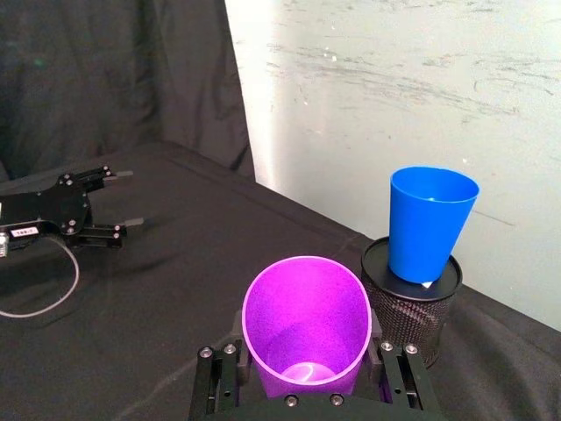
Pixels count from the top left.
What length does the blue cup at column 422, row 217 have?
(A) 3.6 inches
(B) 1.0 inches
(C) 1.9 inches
A
